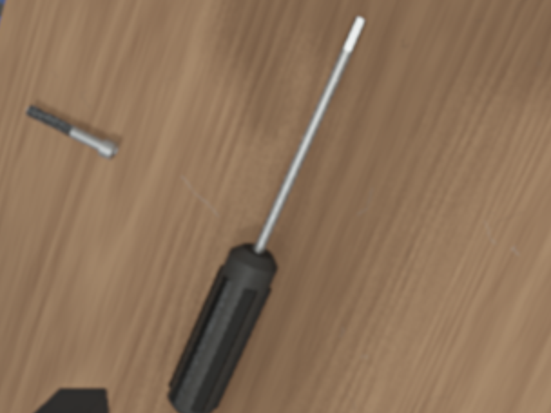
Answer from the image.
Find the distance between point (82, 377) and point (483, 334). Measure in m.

0.138

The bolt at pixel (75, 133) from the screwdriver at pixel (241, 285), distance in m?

0.069

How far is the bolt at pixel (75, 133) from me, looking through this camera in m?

0.214

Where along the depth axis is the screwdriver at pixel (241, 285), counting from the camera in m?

0.206

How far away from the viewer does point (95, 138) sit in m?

0.214

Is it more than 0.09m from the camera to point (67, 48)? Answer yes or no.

Yes

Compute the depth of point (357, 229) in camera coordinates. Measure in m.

0.215

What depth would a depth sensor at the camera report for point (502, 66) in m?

0.197

